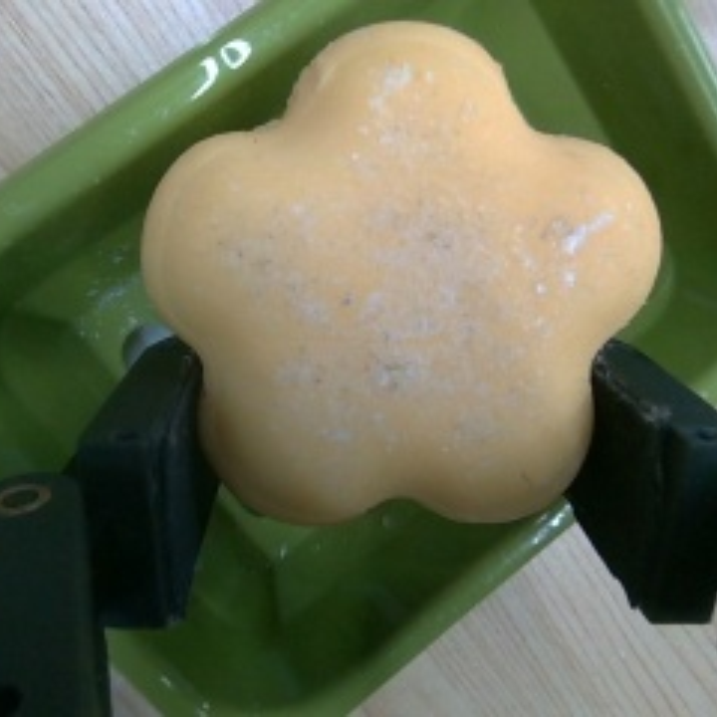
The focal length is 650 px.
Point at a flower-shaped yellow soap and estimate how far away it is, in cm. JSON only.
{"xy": [404, 246], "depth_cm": 6.1}
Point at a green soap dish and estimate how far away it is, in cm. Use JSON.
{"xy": [324, 593], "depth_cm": 10.7}
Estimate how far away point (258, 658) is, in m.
0.099
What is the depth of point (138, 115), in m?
0.080
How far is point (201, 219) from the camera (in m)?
0.062
